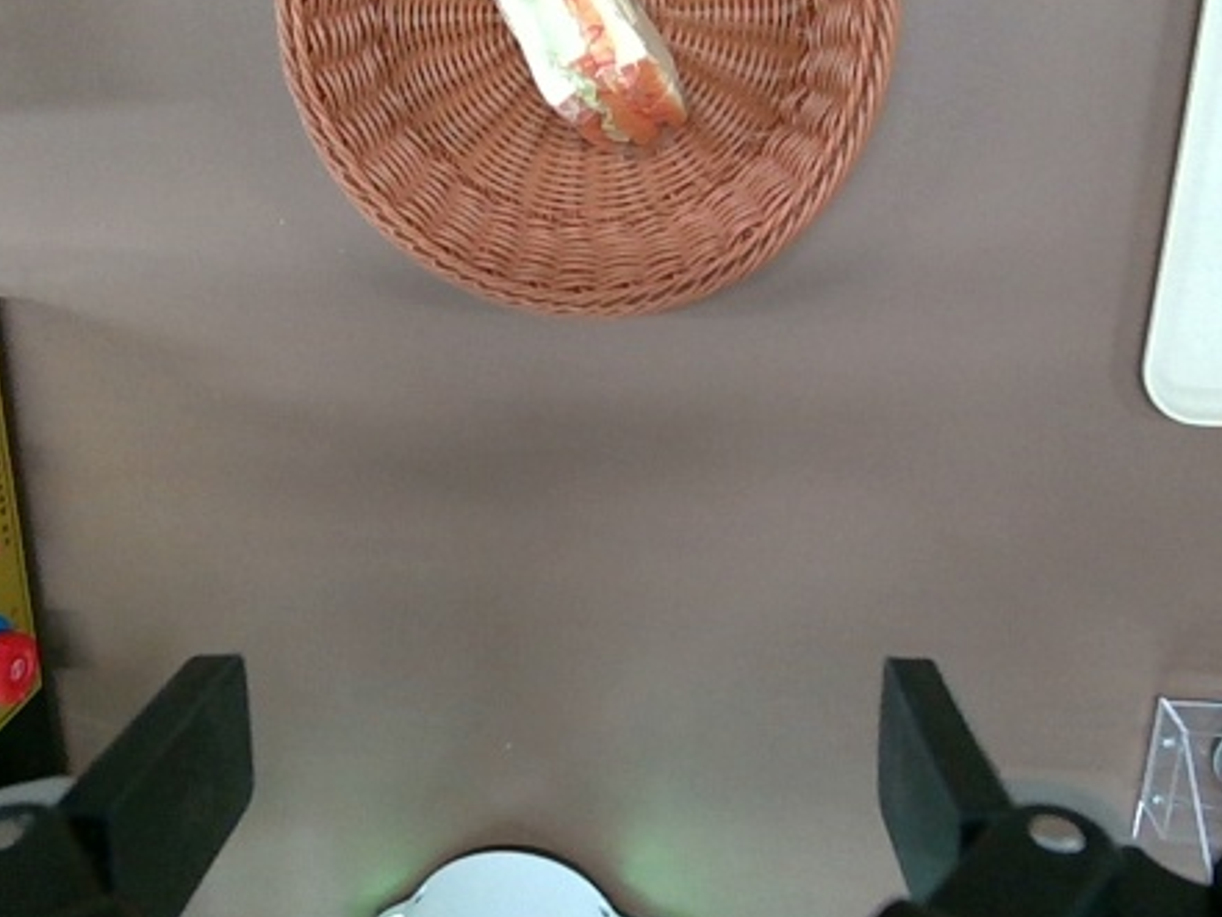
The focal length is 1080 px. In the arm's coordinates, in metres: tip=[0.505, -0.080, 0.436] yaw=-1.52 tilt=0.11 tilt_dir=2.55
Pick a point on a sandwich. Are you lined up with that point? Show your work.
Sandwich: pixel (594, 51)
Spot straight below the gripper: (677, 232)
Offset right in the picture ≈ -0.029 m
Offset up in the picture ≈ 0.092 m
Picture right, in the arm's axes = (cos(yaw), sin(yaw)) = (cos(-1.52), sin(-1.52)) = (0.051, -0.999)
Picture up, in the arm's axes = (-sin(yaw), cos(yaw)) = (0.999, 0.051)
Move = offset right × picture right + offset up × picture up = -0.029 × (0.051, -0.999) + 0.092 × (0.999, 0.051) = (0.090, 0.034) m
Goal = tip + move = (0.505, -0.080) + (0.090, 0.034) = (0.595, -0.046) m
Length of the move = √(0.090² + 0.034²) = 0.096 m
Lined up (within 0.02 m)? 0.096 ≥ 0.02, so no
